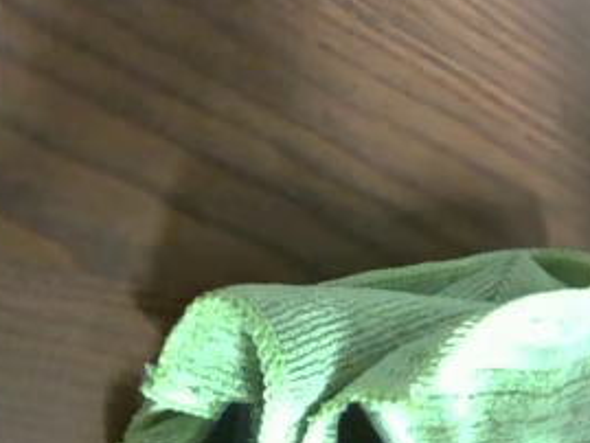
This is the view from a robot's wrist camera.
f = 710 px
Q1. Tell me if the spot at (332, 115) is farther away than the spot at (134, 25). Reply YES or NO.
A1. YES

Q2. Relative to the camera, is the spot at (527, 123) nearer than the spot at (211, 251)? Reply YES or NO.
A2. NO

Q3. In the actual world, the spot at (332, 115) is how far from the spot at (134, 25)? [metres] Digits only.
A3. 0.064

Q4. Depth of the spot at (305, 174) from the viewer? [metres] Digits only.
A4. 0.202

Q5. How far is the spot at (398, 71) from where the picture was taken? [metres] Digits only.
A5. 0.221

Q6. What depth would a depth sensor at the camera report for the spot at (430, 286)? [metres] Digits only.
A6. 0.199

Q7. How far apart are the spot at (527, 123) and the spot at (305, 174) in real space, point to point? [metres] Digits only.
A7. 0.102

